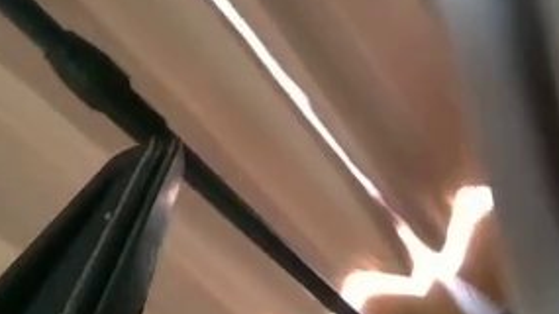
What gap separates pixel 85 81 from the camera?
1.411 ft

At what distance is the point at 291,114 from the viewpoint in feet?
2.606

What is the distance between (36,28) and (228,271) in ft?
1.870

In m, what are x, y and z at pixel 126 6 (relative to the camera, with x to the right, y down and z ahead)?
(-0.147, -0.147, 0.658)

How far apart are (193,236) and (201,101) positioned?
0.204 meters

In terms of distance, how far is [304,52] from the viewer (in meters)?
0.751

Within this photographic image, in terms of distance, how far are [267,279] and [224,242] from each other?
4.47 inches

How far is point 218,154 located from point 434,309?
18.77 inches

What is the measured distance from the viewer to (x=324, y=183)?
2.877 ft

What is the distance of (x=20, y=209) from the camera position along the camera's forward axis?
2.468 feet

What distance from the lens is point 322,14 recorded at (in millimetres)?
740

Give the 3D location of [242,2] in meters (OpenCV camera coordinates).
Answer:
(-0.036, -0.163, 0.696)

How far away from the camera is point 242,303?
0.963 m

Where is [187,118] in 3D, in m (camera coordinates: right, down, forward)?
(-0.103, -0.043, 0.763)

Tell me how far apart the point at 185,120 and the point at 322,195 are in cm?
23.0

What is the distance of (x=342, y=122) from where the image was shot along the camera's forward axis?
0.824 meters

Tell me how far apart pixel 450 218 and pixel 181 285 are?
1.456 feet

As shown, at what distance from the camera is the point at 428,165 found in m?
0.950
